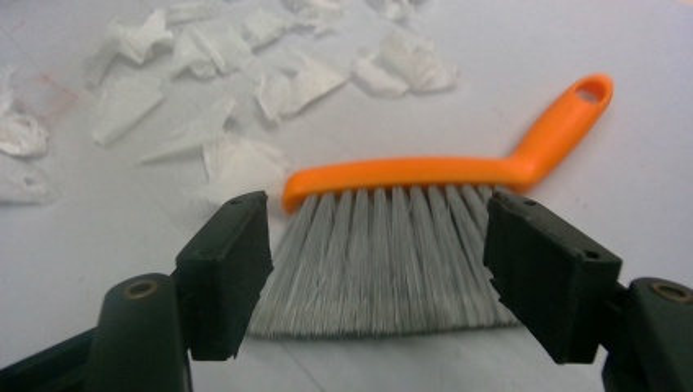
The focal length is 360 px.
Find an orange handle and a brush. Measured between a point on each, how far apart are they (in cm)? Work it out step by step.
Orange handle: at (556, 133), depth ≈ 18.6 cm
Brush: at (381, 273), depth ≈ 14.7 cm
Offset across the image ≈ 11.6 cm
Depth offset = 18.6 - 14.7 = 3.9 cm
Total distance = √(offset across the image² + depth offset²) = √(11.6² + 3.9²) = 12.2 cm
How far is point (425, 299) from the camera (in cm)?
14.1
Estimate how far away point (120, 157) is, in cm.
19.2
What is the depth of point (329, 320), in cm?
13.8
